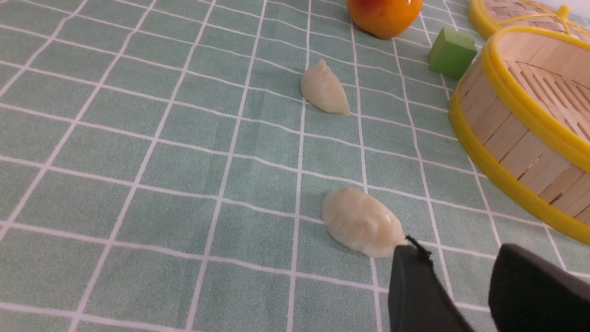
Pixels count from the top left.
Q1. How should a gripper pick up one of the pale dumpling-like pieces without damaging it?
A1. Close the fingers slowly around its sides and squeeze only lightly, in case it is soft.

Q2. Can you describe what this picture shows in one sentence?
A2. Dark gripper fingers reach in over a green surface with a pale grid, where two whitish dumpling-like pieces lie near a green block, a shiny orange round object and a round steamer basket with yellow rims.

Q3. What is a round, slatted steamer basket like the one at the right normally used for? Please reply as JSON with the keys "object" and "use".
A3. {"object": "steamer basket", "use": "holding food such as dumplings or buns while it is steamed"}

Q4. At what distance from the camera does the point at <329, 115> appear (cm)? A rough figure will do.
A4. 34 cm

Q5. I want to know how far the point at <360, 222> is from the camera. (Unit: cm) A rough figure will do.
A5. 25 cm

